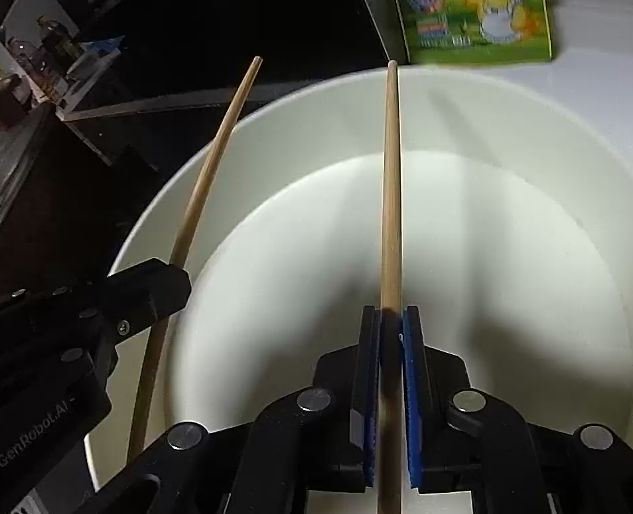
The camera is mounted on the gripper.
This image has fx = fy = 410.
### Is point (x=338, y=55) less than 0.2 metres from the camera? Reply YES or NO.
NO

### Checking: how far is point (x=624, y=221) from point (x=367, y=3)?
0.235 metres

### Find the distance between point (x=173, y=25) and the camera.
0.376 metres

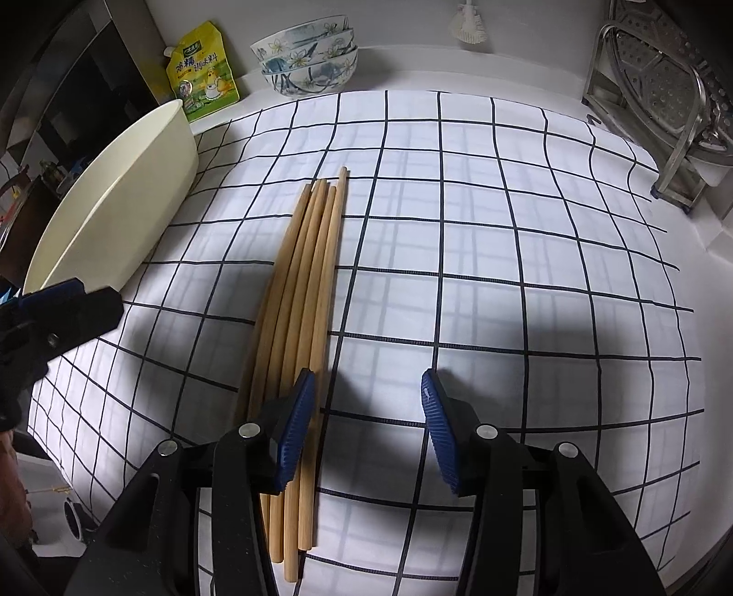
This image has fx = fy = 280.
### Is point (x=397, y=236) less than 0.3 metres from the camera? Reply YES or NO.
YES

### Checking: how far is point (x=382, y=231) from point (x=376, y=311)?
0.052 metres

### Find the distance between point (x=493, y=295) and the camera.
0.138 metres

